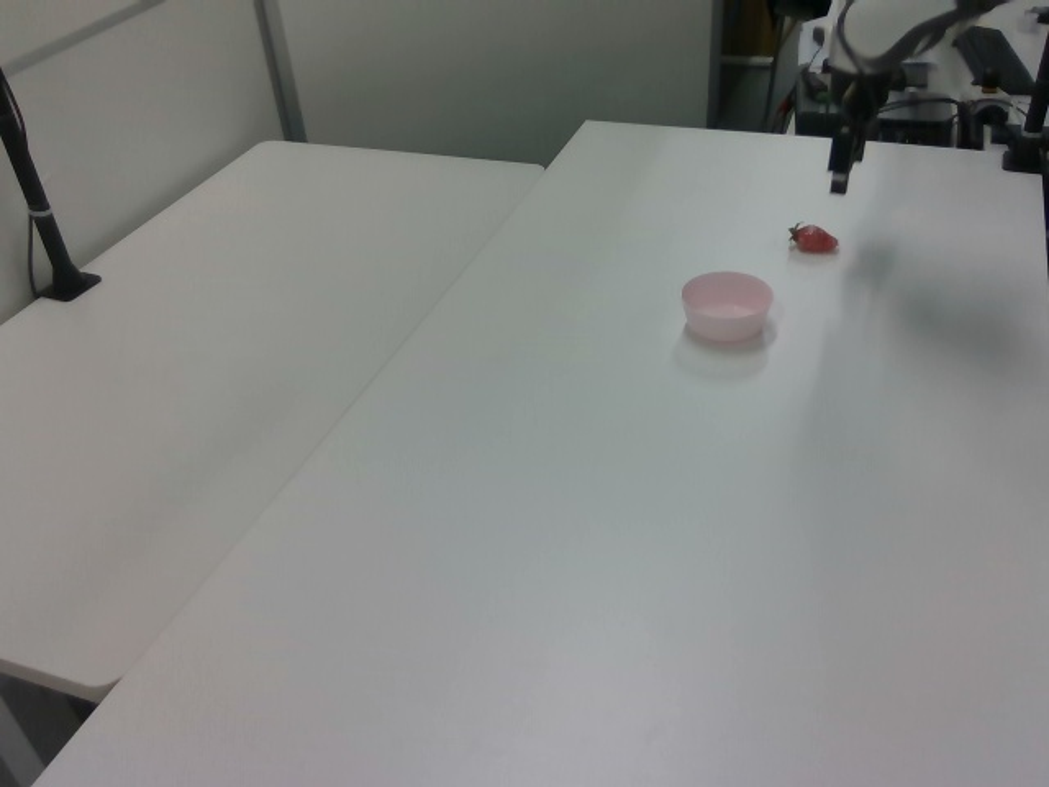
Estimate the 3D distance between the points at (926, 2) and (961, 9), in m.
0.037
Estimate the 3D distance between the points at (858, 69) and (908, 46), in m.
0.161
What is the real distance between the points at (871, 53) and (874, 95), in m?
0.170
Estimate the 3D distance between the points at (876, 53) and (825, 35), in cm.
19.8
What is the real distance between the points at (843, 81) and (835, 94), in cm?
2.4
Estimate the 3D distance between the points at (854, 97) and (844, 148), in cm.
6.4
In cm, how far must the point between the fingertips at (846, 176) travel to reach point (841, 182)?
6.0
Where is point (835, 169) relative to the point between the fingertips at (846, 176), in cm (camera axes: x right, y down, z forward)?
-4.0, 0.8, -7.8
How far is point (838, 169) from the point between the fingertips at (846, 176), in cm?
8.9
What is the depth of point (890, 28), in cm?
108.7
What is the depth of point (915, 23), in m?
1.071
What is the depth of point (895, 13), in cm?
107.8
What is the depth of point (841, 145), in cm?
130.5
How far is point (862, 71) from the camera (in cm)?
125.1
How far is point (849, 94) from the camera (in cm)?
128.4
